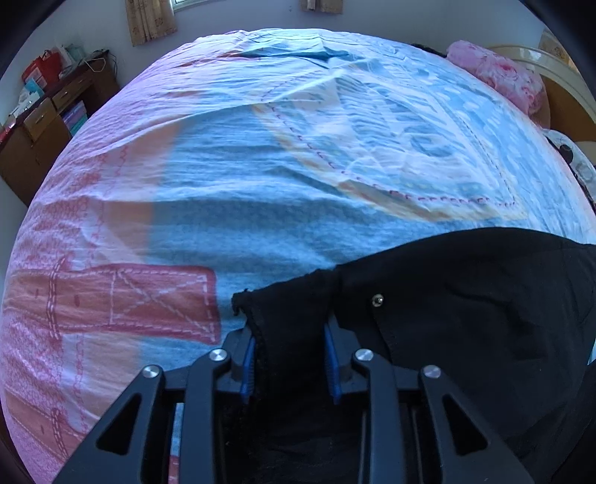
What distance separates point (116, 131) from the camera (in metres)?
0.164

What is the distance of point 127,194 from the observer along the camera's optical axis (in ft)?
0.444

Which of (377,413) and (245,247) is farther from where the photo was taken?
(245,247)

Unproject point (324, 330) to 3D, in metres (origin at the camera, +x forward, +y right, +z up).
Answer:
(0.098, 0.015, -0.034)

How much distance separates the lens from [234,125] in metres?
0.179

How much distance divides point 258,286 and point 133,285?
78 millimetres

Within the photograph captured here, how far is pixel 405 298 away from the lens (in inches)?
4.25

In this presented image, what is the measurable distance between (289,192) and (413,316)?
109mm

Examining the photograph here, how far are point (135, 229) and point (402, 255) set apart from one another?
0.547 feet

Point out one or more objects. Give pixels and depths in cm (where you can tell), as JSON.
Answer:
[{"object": "bed sheet", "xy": [261, 186], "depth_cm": 15.1}, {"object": "wooden dresser", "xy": [41, 123]}, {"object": "metal snap", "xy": [378, 301], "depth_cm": 10.8}]

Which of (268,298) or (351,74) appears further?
(351,74)

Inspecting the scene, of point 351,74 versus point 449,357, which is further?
point 351,74

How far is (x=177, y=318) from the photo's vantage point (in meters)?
0.111

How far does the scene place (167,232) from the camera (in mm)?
130

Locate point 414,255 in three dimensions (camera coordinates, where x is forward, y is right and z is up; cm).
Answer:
(11.4, 6.8, 0.0)

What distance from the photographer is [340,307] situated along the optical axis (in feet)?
0.355

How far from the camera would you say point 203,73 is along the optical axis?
0.253 metres

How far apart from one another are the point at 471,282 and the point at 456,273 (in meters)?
0.015
